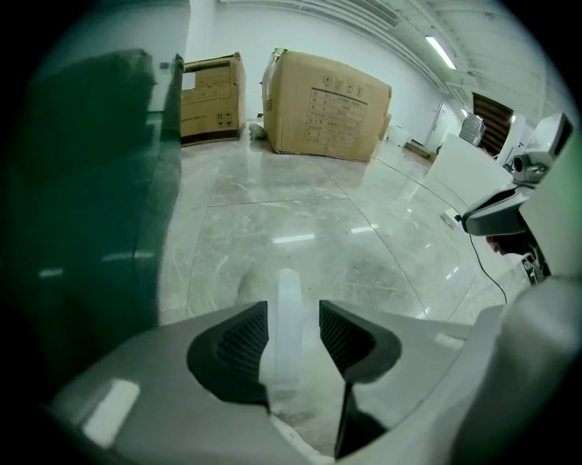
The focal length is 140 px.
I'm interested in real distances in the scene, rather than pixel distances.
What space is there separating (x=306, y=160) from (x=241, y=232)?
0.480 metres

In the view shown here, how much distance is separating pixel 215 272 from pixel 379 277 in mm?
289

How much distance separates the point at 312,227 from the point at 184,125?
1.008 meters

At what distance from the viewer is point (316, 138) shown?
55.5 centimetres

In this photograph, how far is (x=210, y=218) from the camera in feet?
0.914

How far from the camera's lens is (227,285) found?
0.193 metres

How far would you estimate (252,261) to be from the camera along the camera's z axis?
22.5 centimetres

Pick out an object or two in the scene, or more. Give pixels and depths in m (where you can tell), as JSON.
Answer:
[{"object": "handle", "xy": [287, 294], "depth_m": 0.193}, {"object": "dark green bathtub", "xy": [82, 182]}]

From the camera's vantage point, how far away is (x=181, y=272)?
0.632 feet

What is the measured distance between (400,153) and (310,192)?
2.054m

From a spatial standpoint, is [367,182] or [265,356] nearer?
[265,356]

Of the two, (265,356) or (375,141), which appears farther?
(375,141)

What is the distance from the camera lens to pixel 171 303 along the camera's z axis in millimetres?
157

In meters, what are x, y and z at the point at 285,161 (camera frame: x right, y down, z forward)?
(-0.024, -0.311, 0.536)

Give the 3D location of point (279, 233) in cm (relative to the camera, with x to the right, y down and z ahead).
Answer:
(-2.4, -0.3, 27.1)

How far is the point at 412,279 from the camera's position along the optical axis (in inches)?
8.97

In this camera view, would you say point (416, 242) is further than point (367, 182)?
No

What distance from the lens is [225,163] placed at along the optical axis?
47.7cm
